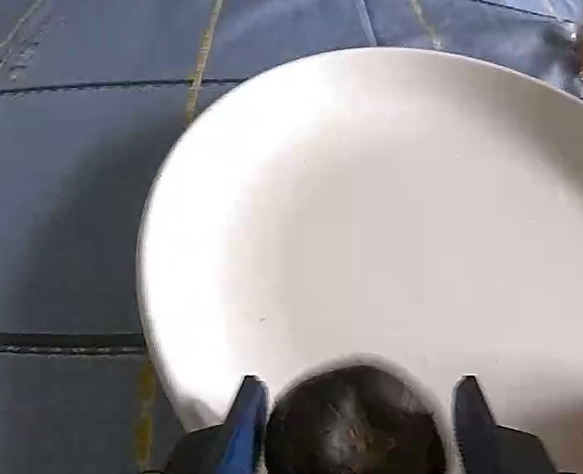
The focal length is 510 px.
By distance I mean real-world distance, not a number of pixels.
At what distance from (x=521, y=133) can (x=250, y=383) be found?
21.0 cm

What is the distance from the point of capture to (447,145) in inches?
9.70

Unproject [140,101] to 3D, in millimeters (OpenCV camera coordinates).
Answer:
(-85, -74, 267)

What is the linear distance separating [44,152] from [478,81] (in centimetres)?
23.0

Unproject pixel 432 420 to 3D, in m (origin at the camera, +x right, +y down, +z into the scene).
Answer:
(0.030, 0.040, 0.103)

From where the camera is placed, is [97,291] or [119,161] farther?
[119,161]

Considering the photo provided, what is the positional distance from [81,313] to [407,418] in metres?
0.130

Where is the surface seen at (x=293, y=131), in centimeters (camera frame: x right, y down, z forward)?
(0.1, -4.6, 22.3)

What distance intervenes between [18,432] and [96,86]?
0.652ft

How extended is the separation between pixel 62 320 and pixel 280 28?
24.6 centimetres

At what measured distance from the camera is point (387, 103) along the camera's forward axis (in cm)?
24.7

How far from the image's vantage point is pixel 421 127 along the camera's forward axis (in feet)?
0.816

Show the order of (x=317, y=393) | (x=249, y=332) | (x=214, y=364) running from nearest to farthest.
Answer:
(x=317, y=393) < (x=214, y=364) < (x=249, y=332)

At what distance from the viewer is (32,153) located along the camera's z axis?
0.775 ft

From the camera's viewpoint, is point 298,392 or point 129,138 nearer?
point 298,392

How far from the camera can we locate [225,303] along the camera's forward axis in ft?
0.550

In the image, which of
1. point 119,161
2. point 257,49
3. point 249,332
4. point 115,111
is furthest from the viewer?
point 257,49

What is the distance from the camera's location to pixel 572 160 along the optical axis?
0.241 meters

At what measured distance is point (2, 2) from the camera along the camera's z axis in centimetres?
36.2

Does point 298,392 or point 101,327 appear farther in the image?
point 101,327

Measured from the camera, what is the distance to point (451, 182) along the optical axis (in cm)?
23.1

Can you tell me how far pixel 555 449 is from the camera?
149 millimetres

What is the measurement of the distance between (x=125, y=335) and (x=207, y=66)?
0.594 feet
